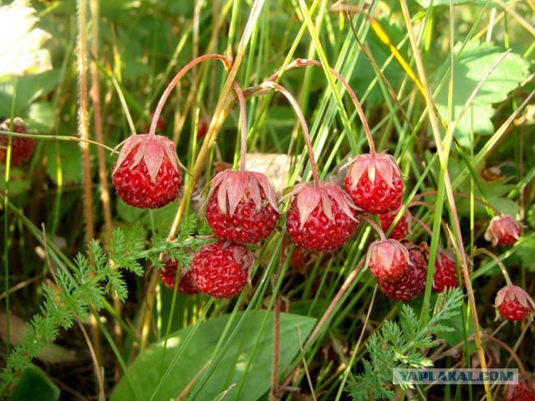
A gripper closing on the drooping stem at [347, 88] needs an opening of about 0.001 metres.
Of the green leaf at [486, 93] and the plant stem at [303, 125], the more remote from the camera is the green leaf.
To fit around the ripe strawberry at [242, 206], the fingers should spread 0.015 metres.
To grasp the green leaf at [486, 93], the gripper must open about 0.026 metres.
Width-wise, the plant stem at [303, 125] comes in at 0.001 metres.
